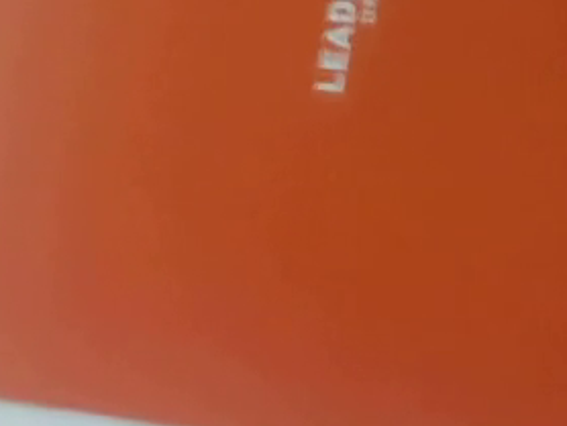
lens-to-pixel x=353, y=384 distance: 0.30 m
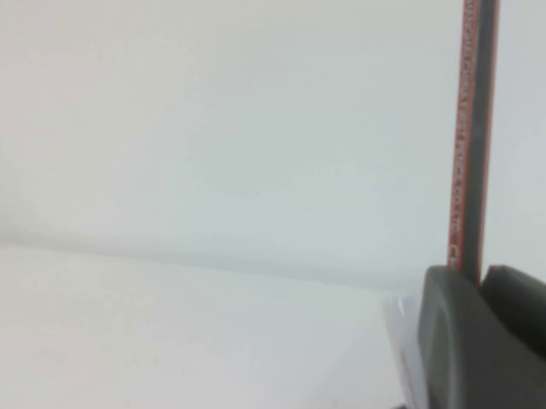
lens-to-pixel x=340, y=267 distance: 0.53 m
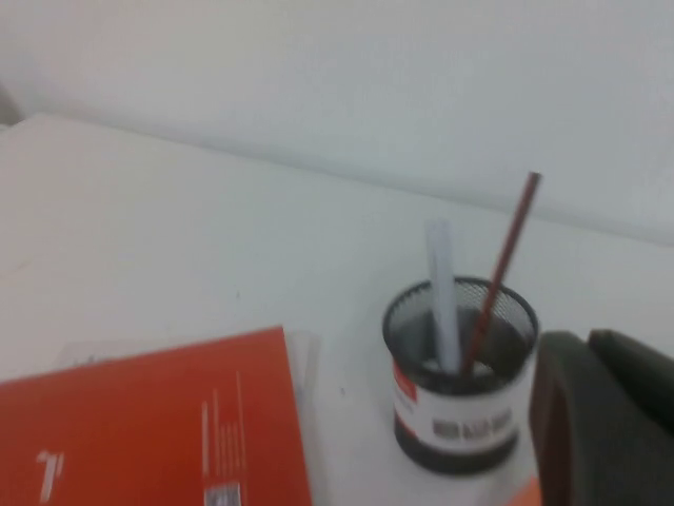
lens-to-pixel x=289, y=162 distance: 0.80 m
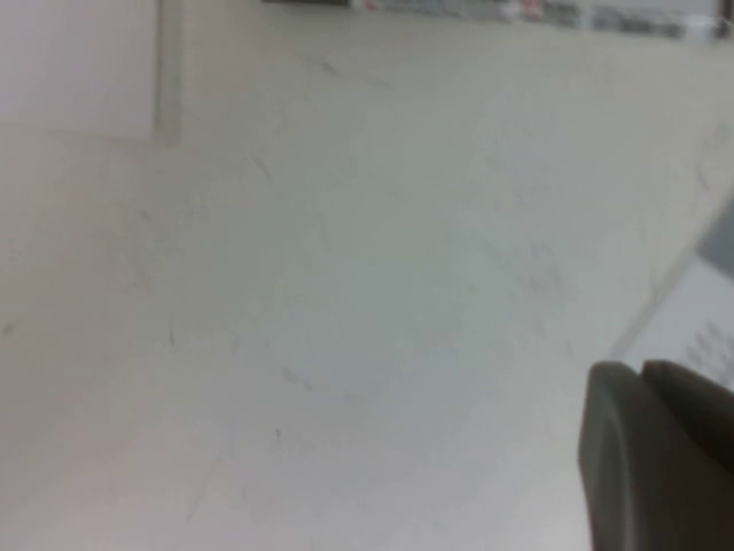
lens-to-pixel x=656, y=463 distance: 0.08 m
